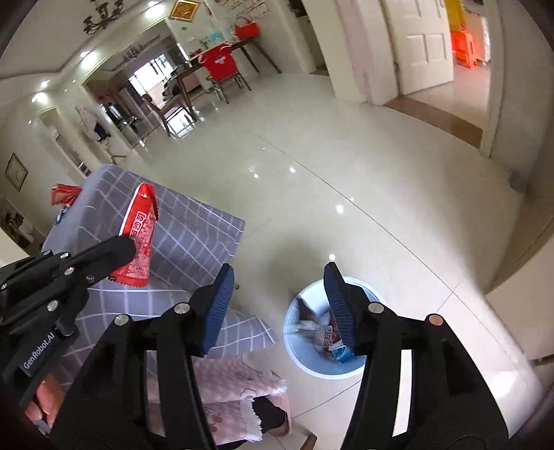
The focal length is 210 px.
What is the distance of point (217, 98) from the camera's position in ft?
9.51

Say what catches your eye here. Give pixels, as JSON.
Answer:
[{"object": "bin", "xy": [308, 363]}]

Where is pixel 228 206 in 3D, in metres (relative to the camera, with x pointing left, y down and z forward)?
(0.276, -0.038, 1.152)

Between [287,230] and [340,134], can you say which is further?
[340,134]

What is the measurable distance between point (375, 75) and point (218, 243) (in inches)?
54.05

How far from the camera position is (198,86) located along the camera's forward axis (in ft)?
11.79

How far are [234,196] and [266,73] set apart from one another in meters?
2.67

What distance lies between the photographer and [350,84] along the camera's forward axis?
4.105 ft

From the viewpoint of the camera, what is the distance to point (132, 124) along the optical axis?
11.949 feet

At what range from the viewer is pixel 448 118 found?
94.7 centimetres

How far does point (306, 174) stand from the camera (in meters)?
1.07

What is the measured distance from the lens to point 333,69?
4.167 feet

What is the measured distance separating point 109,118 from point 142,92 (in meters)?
1.27

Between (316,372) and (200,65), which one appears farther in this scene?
(200,65)

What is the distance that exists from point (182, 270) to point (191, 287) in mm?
46

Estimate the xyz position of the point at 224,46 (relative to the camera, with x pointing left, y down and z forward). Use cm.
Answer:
(63.7, -195.5, 189.1)

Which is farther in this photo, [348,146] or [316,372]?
[348,146]

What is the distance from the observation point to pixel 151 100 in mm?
2240
